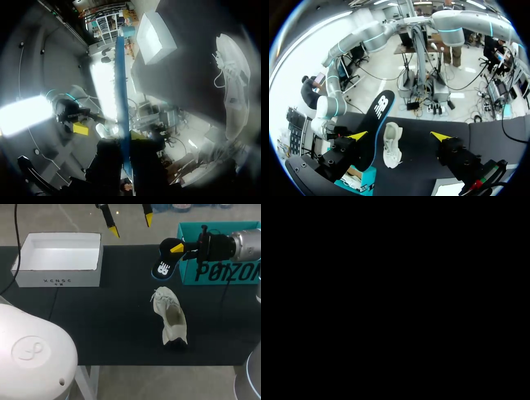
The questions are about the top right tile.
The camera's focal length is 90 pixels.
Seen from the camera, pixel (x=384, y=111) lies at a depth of 207 millimetres.
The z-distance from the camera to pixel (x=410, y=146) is 476 millimetres.
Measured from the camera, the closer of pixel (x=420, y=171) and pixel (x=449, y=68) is pixel (x=420, y=171).
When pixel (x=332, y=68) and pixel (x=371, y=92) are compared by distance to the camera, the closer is pixel (x=332, y=68).
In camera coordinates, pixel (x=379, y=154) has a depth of 486 millimetres.
